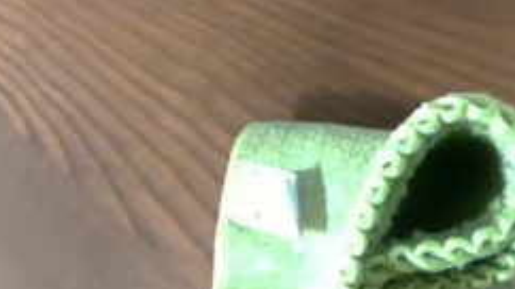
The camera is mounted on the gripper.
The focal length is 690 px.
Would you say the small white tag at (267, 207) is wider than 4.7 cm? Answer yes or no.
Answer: No.
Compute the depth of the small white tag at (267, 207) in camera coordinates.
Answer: 22.5 cm.
